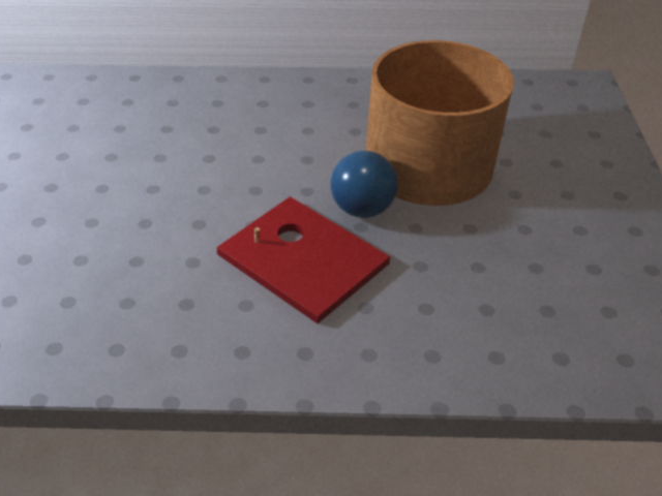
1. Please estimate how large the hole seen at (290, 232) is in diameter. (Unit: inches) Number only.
1.0
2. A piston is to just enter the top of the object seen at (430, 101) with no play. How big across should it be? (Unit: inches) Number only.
5.1
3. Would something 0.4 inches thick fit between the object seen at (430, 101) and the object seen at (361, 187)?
no
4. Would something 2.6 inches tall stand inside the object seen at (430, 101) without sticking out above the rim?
yes
